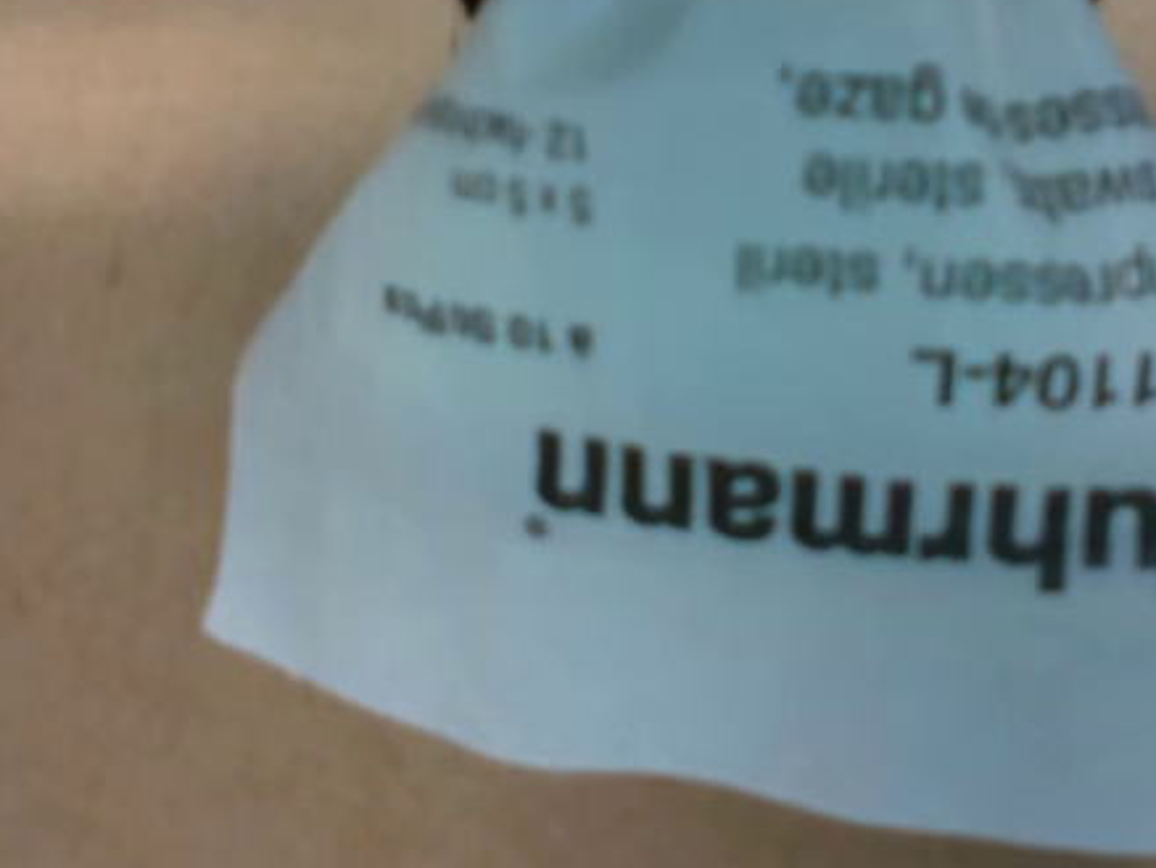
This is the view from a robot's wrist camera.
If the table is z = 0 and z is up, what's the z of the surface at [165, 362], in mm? 0
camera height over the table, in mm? 108
